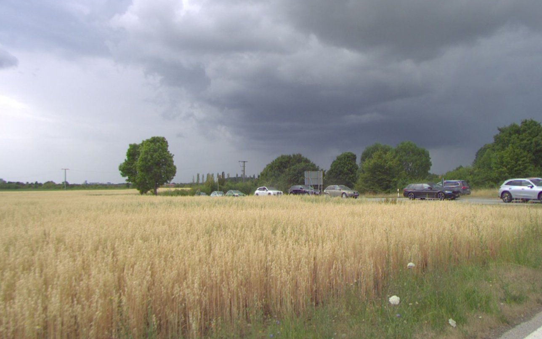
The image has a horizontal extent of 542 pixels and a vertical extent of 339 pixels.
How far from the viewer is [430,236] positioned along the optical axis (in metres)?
7.36

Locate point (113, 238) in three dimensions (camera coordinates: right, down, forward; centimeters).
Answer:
(-186, 78, 495)

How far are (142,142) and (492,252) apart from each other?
5336 centimetres

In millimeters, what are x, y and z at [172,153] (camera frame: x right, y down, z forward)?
(-13513, -2176, 57455)

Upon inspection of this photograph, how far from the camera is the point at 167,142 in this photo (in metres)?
57.5

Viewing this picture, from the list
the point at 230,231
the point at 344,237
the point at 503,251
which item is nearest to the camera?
the point at 230,231

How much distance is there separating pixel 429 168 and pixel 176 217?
6069 centimetres

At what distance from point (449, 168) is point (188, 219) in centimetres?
5813

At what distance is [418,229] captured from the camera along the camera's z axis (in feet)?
23.5

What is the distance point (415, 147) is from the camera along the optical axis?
208 ft

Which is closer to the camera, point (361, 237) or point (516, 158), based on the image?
point (361, 237)

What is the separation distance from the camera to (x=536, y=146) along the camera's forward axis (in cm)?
5465

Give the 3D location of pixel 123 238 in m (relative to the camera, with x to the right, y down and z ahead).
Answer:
(-1.74, 0.78, 4.93)

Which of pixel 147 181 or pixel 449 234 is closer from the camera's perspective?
pixel 449 234

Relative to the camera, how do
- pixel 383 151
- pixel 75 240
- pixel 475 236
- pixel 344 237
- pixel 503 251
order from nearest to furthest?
pixel 75 240, pixel 344 237, pixel 503 251, pixel 475 236, pixel 383 151

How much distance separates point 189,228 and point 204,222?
24 centimetres

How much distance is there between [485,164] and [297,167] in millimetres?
29840

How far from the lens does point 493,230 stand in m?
8.48

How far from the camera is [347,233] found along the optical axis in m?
6.48

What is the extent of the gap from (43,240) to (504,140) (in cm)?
6571

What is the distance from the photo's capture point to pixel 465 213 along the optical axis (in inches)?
397

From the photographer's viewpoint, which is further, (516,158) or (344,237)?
(516,158)

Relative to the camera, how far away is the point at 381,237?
20.8 feet
